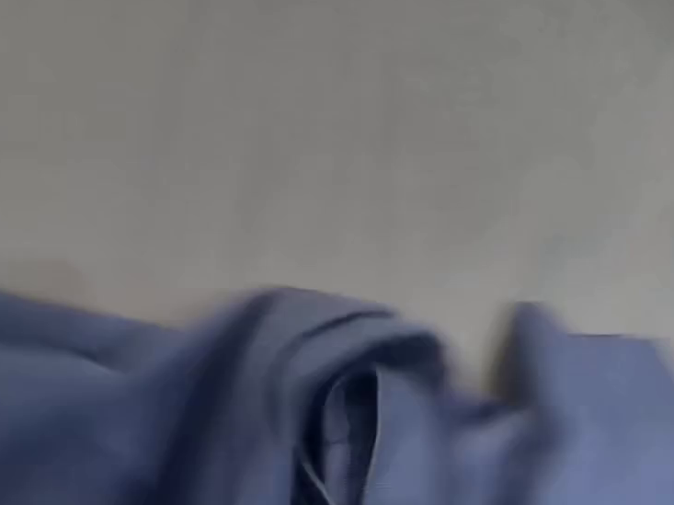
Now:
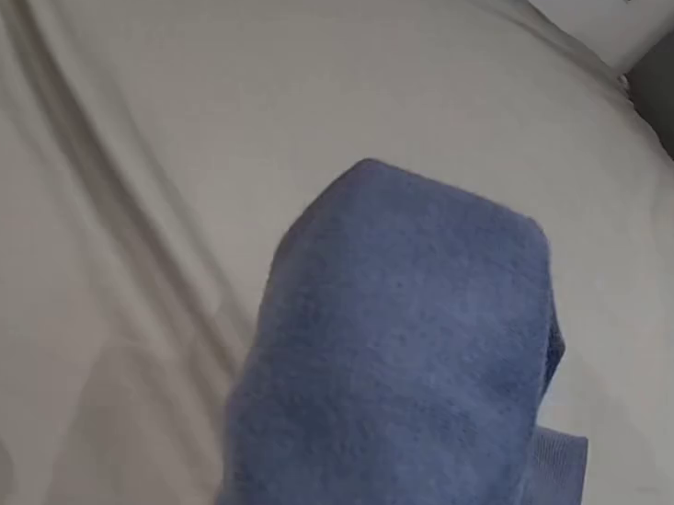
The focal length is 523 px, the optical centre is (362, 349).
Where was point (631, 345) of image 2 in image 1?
[622, 208]
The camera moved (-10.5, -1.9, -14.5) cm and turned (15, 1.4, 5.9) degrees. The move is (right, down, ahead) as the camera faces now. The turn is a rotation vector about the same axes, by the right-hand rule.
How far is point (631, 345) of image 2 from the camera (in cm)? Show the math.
Same point in image 1: (622, 208)
Lens distortion: too large to triangulate
Depth by eye ~ 43.7 cm
